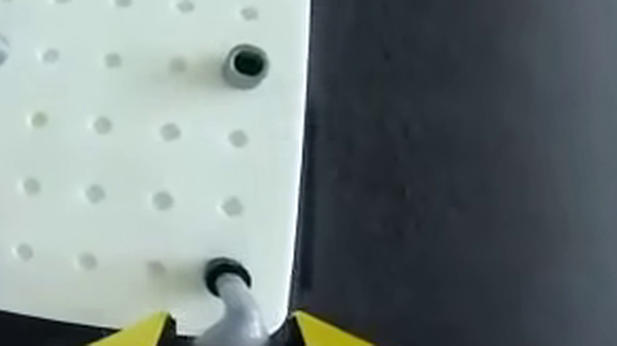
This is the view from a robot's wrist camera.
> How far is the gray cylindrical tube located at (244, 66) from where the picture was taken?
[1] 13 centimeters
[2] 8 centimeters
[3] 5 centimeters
1
